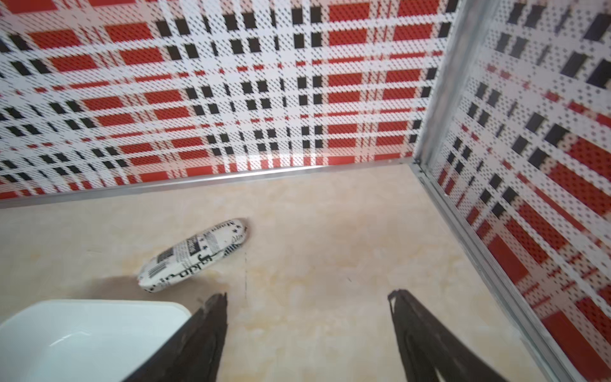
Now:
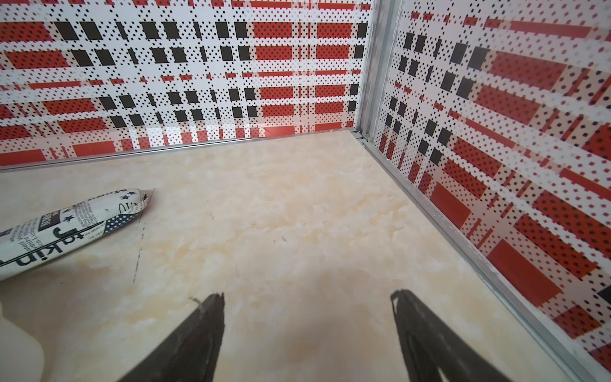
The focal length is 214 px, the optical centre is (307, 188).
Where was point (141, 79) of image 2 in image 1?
[236, 122]
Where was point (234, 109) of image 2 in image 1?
[304, 142]
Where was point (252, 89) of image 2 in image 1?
[321, 126]
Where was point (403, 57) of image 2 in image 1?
[473, 104]
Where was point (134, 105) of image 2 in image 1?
[228, 140]
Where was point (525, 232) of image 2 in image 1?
[585, 313]
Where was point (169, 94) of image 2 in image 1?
[255, 131]
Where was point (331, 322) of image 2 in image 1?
[387, 360]
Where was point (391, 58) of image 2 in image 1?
[460, 100]
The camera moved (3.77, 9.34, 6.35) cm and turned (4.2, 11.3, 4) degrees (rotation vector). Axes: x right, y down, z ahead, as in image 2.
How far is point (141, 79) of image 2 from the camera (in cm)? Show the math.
Same point in image 1: (236, 122)
Lens distortion: small, but non-square pixels can throw off triangulation
Estimated depth ≈ 38.2 cm
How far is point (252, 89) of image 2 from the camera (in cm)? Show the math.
Same point in image 1: (321, 126)
Lens distortion: small, but non-square pixels can throw off triangulation
Estimated depth ≈ 43.4 cm
